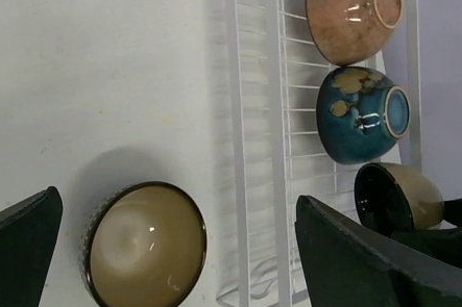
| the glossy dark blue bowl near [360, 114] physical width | 11.1 centimetres |
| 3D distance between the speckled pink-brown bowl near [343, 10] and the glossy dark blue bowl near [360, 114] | 11.5 centimetres |
